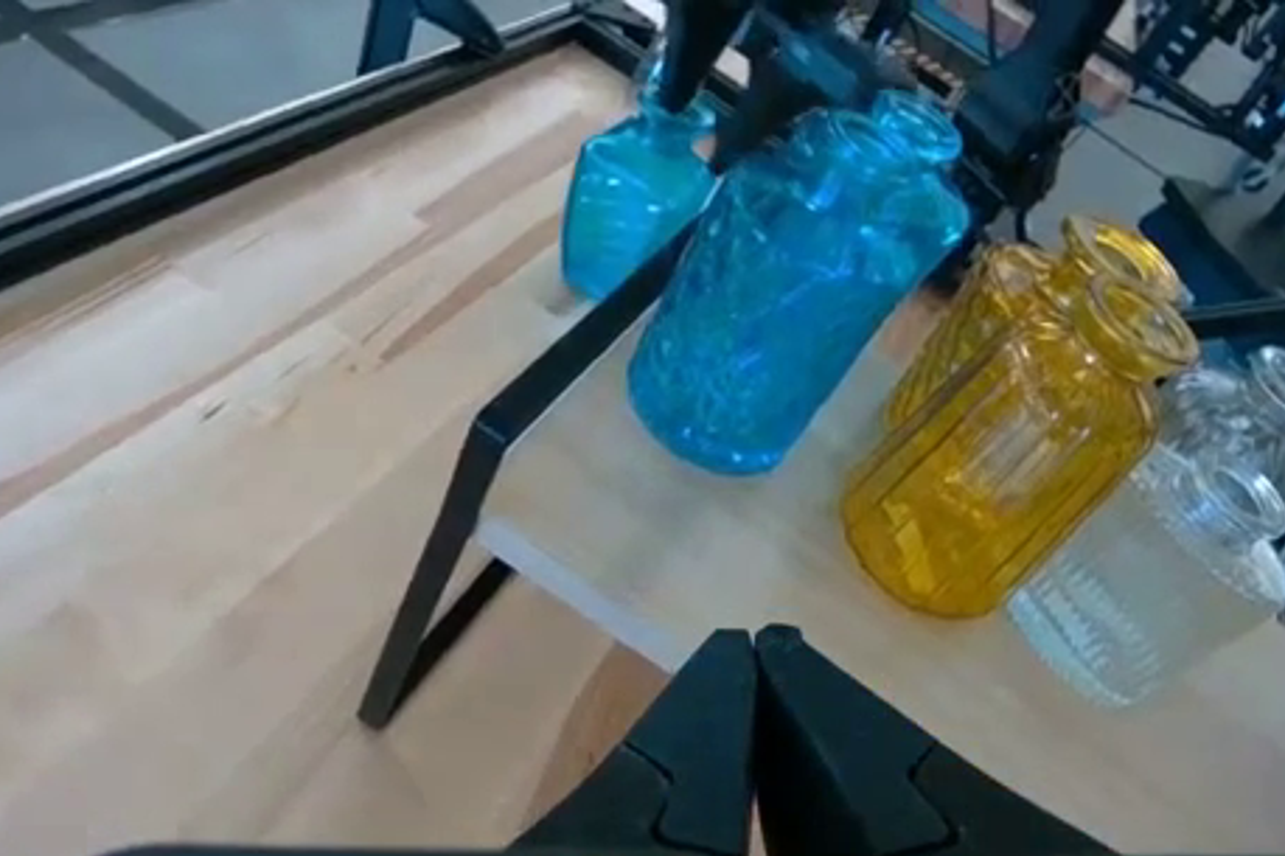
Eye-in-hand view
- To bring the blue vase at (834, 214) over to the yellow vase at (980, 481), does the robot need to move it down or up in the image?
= down
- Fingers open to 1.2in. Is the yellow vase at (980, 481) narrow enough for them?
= No.
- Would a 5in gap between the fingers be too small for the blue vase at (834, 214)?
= No.
